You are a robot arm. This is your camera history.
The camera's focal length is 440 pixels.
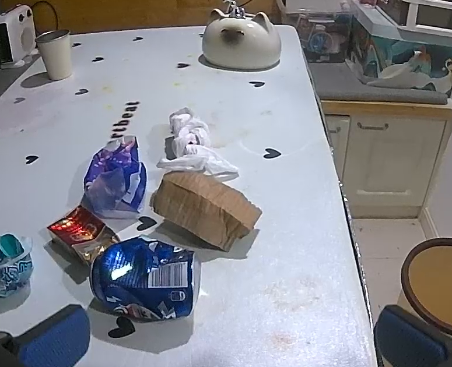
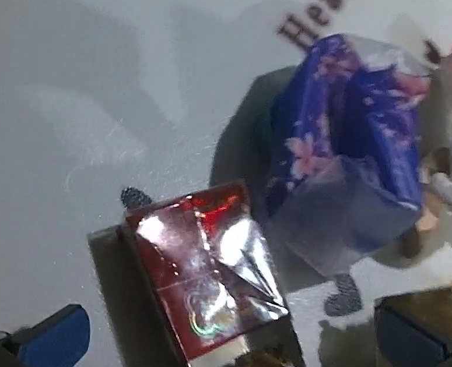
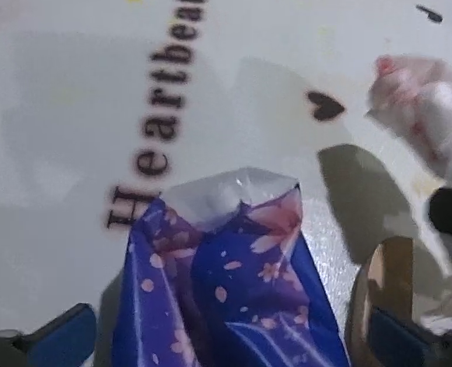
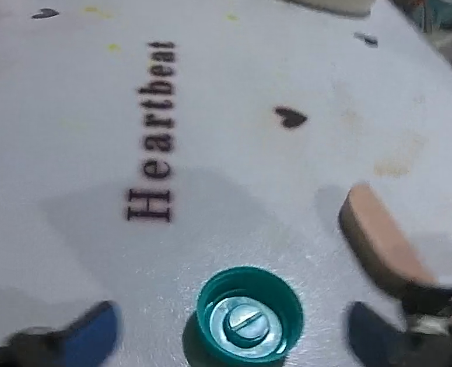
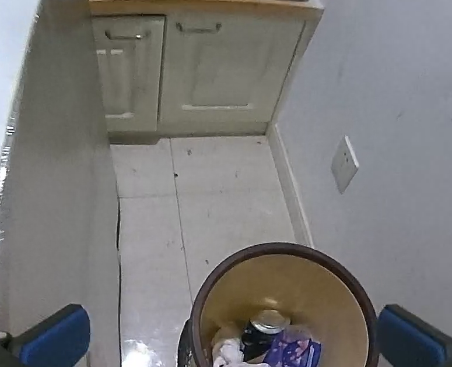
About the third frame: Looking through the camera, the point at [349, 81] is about 302 millimetres away.
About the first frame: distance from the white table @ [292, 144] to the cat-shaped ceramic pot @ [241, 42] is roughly 327 millimetres
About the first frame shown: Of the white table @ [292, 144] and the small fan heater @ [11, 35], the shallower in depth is the white table.
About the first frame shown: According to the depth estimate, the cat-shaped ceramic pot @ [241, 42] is 894 millimetres from the camera.
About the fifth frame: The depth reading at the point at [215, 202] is 1239 millimetres.
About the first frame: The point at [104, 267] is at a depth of 412 millimetres.
